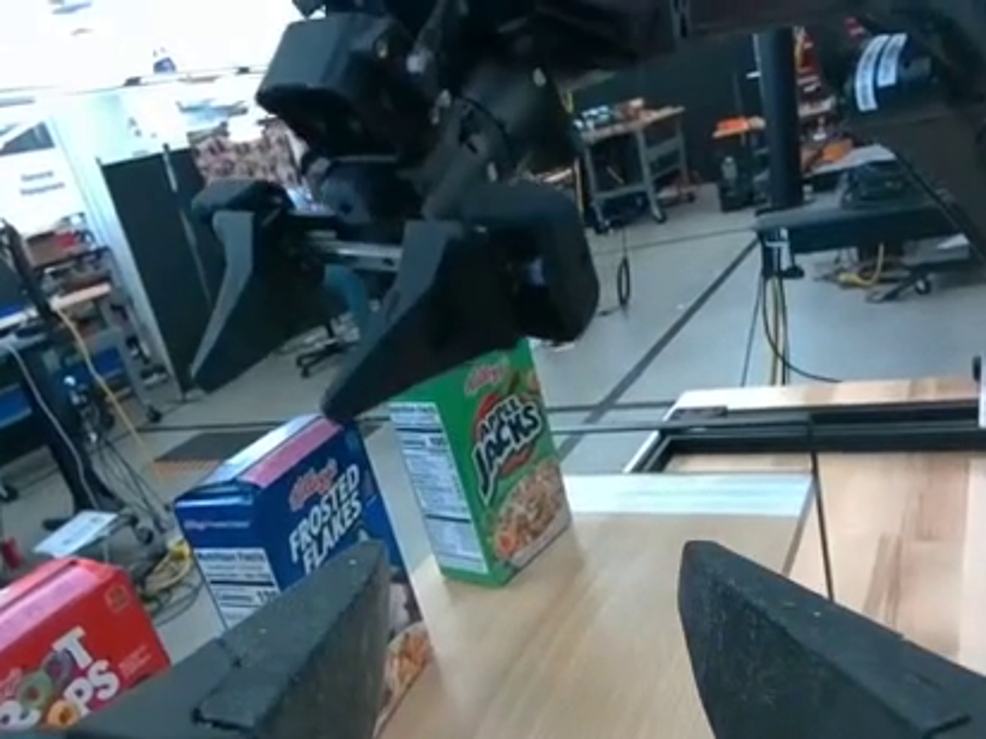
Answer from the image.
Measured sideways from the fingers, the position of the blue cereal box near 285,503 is 78mm left.
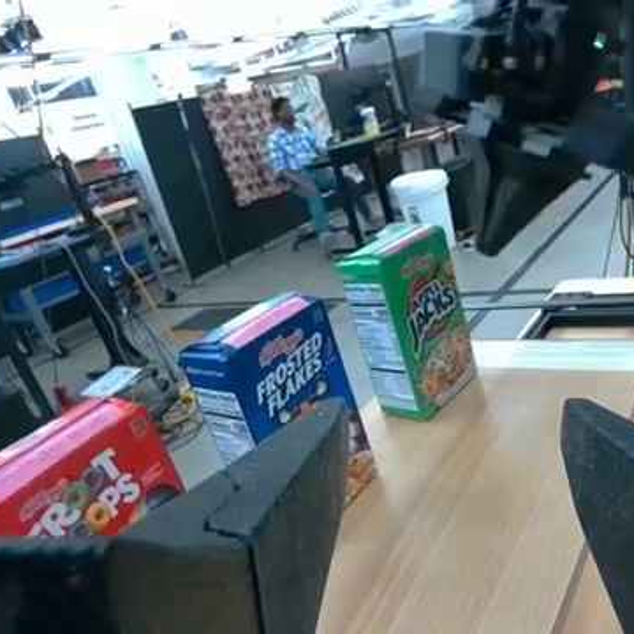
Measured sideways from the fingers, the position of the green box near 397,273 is 16mm left.
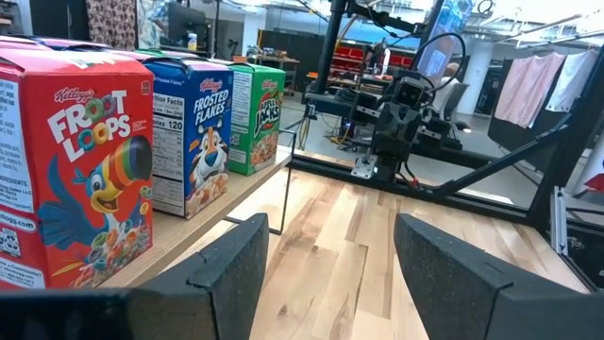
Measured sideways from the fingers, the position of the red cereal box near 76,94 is 111mm left.
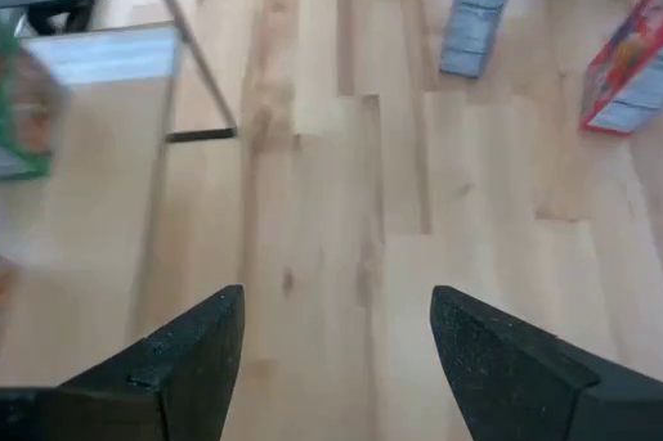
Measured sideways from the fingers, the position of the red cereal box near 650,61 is 244mm right.
